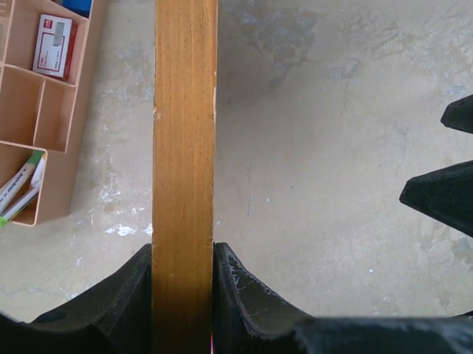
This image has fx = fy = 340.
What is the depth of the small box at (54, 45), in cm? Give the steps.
Actual size ≈ 3.8 cm
Opposite edges: (36, 43), (68, 48)
Size in pixels = √((68 - 36)² + (48 - 43)²) = 32 px
Distance from the camera = focal length · actual size / size in pixels = 340 · 3.8 / 32 = 40.4 cm
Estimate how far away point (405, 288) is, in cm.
44.5
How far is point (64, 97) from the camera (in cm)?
40.6
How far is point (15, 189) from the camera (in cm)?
37.4
